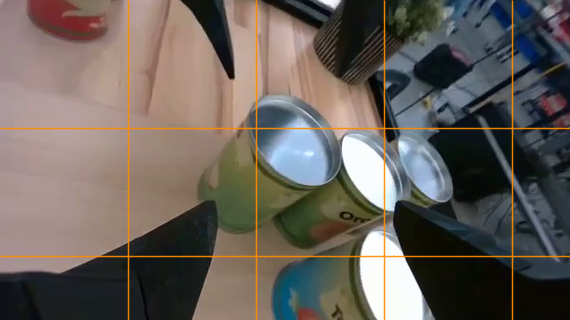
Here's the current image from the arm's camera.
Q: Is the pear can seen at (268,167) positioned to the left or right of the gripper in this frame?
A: Left
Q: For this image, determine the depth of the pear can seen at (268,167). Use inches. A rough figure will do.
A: Roughly 6 inches
